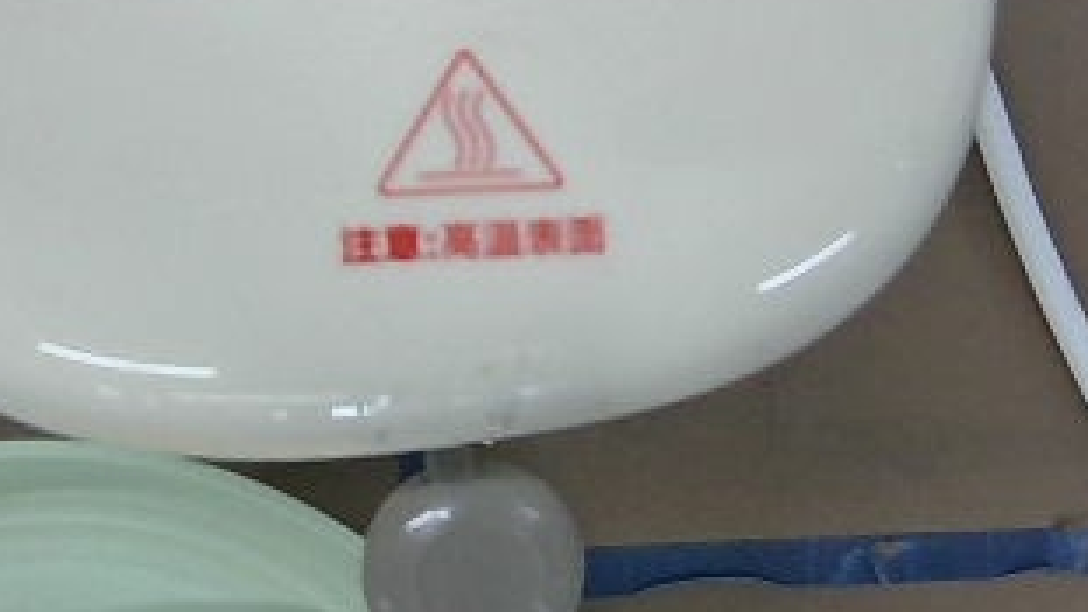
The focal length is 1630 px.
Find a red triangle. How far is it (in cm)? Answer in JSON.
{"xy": [463, 148], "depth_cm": 15.5}
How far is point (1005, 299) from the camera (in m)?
0.324
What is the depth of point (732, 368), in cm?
16.5
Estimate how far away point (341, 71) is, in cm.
15.3
